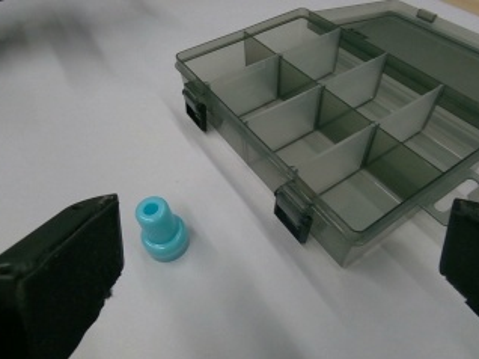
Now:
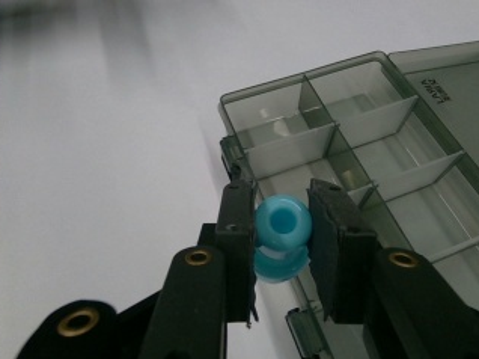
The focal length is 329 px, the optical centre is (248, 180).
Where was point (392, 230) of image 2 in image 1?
[347, 116]
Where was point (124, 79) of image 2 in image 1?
[82, 78]
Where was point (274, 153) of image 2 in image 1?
[233, 88]
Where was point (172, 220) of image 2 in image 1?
[150, 170]
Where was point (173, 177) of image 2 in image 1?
[145, 138]
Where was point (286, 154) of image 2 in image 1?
[244, 91]
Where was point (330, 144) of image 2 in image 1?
[279, 79]
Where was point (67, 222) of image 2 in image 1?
[44, 193]
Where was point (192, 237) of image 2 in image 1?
[172, 178]
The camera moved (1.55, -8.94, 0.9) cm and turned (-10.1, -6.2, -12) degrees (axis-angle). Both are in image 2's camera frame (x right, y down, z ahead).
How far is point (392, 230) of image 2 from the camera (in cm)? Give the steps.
Match in image 1: (347, 116)
Lens distortion: small
Corrected for the turn = (347, 116) rotated by (10.1, 6.2, 12) degrees = (412, 78)
Disparity in y = 78 − 230 = -152 px
Pixels from centre = 78 − 180 = -102 px
Depth = (focal length × move down − pixels from centre × move ahead) ÷ disparity = (329 × (-8.94) − (-102) × 0.9) ÷ (-152) = (-2941.26 − (-91.8)) ÷ (-152) = -2849.46 ÷ (-152) = 18.7 cm
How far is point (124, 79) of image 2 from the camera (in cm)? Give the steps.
Match in image 1: (82, 78)
Lens distortion: small
Corrected for the turn = (82, 78) rotated by (10.1, 6.2, 12) degrees = (144, -14)
Disparity in y = -14 − 79 = -93 px
Pixels from centre = -14 − 180 = -194 px
Depth = (focal length × move down − pixels from centre × move ahead) ÷ disparity = (329 × (-8.94) − (-194) × 0.9) ÷ (-93) = (-2941.26 − (-174.6)) ÷ (-93) = -2766.66 ÷ (-93) = 29.7 cm
